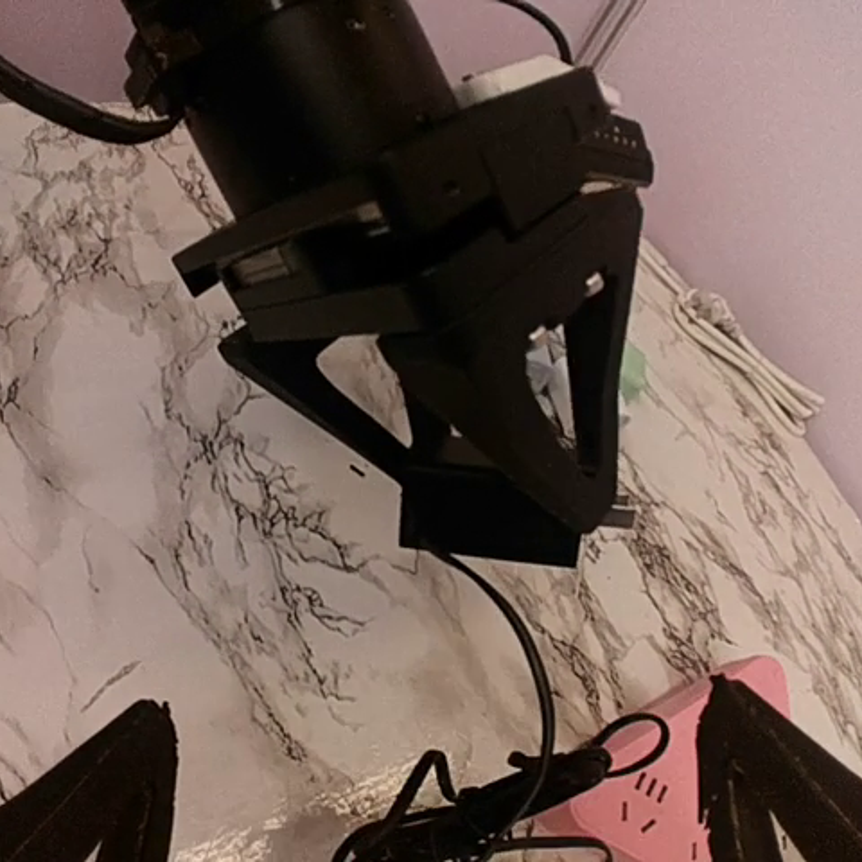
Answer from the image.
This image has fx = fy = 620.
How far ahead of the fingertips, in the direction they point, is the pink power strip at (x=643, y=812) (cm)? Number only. 5.0
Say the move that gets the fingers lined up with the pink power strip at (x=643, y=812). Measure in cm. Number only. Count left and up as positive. -8.4, -13.1
